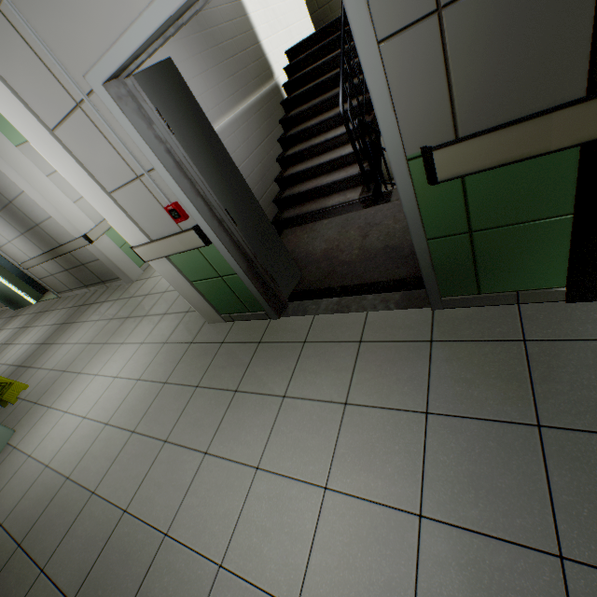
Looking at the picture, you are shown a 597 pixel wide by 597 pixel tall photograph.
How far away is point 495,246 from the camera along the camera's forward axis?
5.52 ft

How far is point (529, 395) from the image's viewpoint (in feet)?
5.02

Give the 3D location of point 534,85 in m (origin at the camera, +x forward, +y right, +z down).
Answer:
(1.15, 0.91, -0.82)

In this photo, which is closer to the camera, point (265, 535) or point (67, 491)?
point (265, 535)

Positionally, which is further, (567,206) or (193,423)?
(193,423)

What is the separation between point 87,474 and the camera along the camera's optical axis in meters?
2.64

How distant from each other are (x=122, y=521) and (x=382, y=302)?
8.24 feet

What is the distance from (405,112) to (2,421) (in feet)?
19.8

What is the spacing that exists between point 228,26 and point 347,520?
17.6 ft

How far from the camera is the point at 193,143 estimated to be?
2.21 meters

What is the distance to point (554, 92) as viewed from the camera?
115 cm

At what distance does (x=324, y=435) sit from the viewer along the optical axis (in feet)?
6.19

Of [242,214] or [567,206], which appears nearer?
[567,206]

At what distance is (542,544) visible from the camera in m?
1.17

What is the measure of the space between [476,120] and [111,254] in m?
6.01

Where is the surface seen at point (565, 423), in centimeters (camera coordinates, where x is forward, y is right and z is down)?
(139, 124, 58)

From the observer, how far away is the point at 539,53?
1.09 metres

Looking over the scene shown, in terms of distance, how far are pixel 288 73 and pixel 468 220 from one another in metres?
4.84

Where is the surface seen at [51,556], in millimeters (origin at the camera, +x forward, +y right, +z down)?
(2199, -1818, 1900)

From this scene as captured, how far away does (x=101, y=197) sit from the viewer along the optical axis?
2.43m

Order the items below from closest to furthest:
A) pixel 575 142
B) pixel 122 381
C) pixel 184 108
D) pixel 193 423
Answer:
pixel 575 142 → pixel 184 108 → pixel 193 423 → pixel 122 381

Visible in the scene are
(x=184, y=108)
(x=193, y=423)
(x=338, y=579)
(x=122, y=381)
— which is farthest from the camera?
(x=122, y=381)

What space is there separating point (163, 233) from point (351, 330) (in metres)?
1.78
